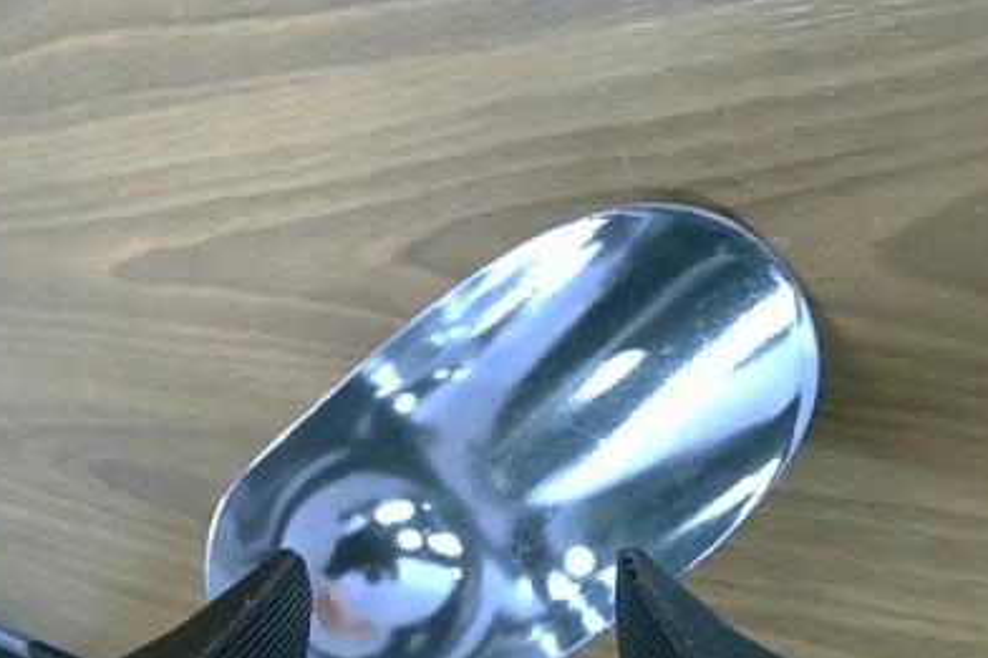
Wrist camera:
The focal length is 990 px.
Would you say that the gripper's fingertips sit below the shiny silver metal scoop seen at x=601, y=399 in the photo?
yes
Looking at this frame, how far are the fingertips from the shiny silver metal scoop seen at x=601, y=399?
approx. 1.4 inches
